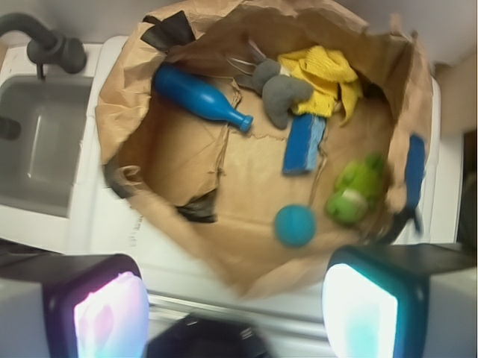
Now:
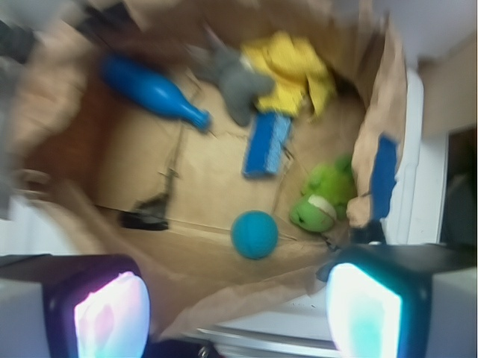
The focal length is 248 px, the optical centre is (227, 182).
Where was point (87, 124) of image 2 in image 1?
[143, 130]
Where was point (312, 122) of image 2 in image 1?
[343, 124]
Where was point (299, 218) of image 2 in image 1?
[335, 210]
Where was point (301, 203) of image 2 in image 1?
[336, 196]
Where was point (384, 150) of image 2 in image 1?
[414, 147]
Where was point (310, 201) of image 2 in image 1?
[345, 194]
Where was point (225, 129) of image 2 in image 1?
[266, 132]
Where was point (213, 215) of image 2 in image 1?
[256, 209]
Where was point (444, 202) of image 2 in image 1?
[462, 194]
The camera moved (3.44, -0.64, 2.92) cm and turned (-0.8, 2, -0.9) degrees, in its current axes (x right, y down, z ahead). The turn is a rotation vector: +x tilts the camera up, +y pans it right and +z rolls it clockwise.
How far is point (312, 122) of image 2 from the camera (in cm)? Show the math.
Match in image 1: (343, 124)
Lens distortion: small
With the camera's turn undone = (343, 124) rotated by (0.8, -2, 0.9) degrees = (334, 123)
Parallax in x = 334 - 312 = 22 px
Pixels from centre = 334 - 227 = 107 px
Depth = (focal length × move right - pixels from centre × move ahead) / parallax = (248 × 3.44 - 107 × 2.92) / 22 = (853.12 - 312.44) / 22 = 540.68 / 22 = 24.6 cm
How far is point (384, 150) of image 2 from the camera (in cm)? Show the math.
Match in image 1: (414, 147)
Lens distortion: too large to triangulate
Depth by eye ≈ 12.9 cm
